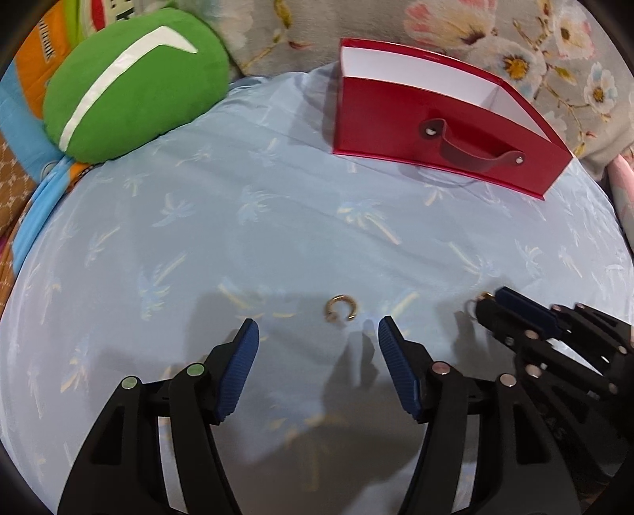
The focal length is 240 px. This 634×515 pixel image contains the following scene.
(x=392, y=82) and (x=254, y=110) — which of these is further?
(x=254, y=110)

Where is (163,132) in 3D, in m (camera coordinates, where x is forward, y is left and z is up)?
(0.297, 0.247, 0.201)

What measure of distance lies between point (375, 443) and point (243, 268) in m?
0.134

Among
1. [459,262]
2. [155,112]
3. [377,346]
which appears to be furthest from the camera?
[155,112]

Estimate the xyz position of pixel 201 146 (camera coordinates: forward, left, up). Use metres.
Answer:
(0.258, 0.145, 0.138)

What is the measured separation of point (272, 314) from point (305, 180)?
0.429ft

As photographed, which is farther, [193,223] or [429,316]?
[193,223]

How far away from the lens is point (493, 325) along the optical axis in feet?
0.373

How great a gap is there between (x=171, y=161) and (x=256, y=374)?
26.2cm

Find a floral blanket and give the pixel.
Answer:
(515,36)

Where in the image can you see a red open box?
(440,123)

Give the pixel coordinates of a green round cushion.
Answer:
(134, 91)

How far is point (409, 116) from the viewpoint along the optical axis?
0.658ft

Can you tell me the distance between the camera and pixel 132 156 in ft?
0.860

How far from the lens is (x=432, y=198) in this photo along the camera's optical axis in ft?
0.700

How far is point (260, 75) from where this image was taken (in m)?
0.386

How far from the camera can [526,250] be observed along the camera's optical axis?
180 millimetres

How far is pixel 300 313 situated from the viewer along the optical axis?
14.2cm

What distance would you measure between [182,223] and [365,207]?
156 millimetres

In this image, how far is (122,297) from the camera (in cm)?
13.9
